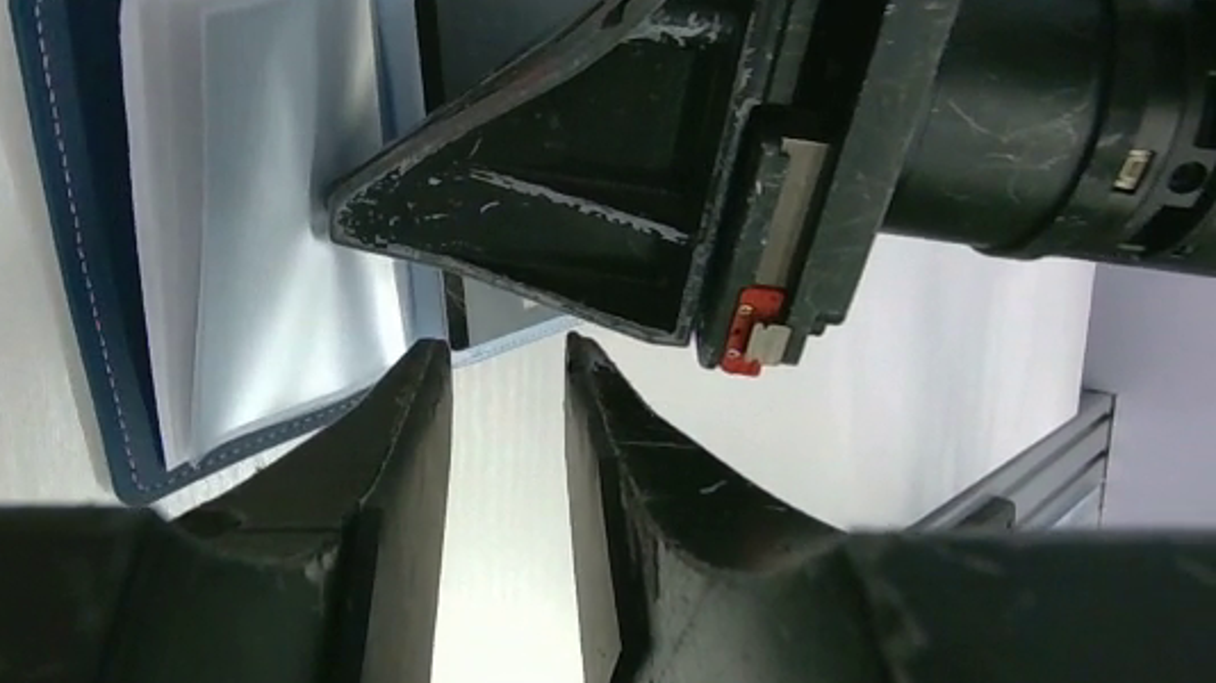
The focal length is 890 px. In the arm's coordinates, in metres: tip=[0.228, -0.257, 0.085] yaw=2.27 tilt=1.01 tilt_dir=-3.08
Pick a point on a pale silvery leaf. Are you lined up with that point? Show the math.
Pale silvery leaf: at (260, 221)
Spot straight below the gripper: (294, 304)
Error right in the picture: about -0.009 m
Error up in the picture: about 0.019 m
Picture right, in the arm's axes = (cos(yaw), sin(yaw)) = (cos(2.27), sin(2.27)) = (-0.644, 0.765)
Picture up, in the arm's axes = (-sin(yaw), cos(yaw)) = (-0.765, -0.644)
Move = error right * picture right + error up * picture up = -0.009 * (-0.644, 0.765) + 0.019 * (-0.765, -0.644) = (-0.009, -0.019) m
Goal = tip + move = (0.228, -0.257) + (-0.009, -0.019) = (0.219, -0.276) m
Length of the move = sqrt((-0.009)^2 + (-0.019)^2) = 0.021 m
Lined up (within 0.02 m)? 0.021 >= 0.02, so no
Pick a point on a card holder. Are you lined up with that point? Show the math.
Card holder: at (67, 221)
Spot straight below the gripper: (294, 304)
Error right in the picture: about -0.048 m
Error up in the picture: about 0.022 m
Picture right, in the arm's axes = (cos(yaw), sin(yaw)) = (cos(2.27), sin(2.27)) = (-0.644, 0.765)
Picture up, in the arm's axes = (-sin(yaw), cos(yaw)) = (-0.765, -0.644)
Move = error right * picture right + error up * picture up = -0.048 * (-0.644, 0.765) + 0.022 * (-0.765, -0.644) = (0.014, -0.051) m
Goal = tip + move = (0.228, -0.257) + (0.014, -0.051) = (0.242, -0.308) m
Length of the move = sqrt(0.014^2 + (-0.051)^2) = 0.053 m
Lined up (within 0.02 m)? 0.053 >= 0.02, so no
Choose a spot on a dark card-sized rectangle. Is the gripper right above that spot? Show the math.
Dark card-sized rectangle: at (488, 17)
Spot straight below the gripper: (294, 304)
Error right in the picture: about 0.050 m
Error up in the picture: about 0.066 m
Picture right, in the arm's axes = (cos(yaw), sin(yaw)) = (cos(2.27), sin(2.27)) = (-0.644, 0.765)
Picture up, in the arm's axes = (-sin(yaw), cos(yaw)) = (-0.765, -0.644)
Move = error right * picture right + error up * picture up = 0.050 * (-0.644, 0.765) + 0.066 * (-0.765, -0.644) = (-0.083, -0.004) m
Goal = tip + move = (0.228, -0.257) + (-0.083, -0.004) = (0.145, -0.261) m
Length of the move = sqrt((-0.083)^2 + (-0.004)^2) = 0.083 m
Lined up (within 0.02 m)? 0.083 >= 0.02, so no
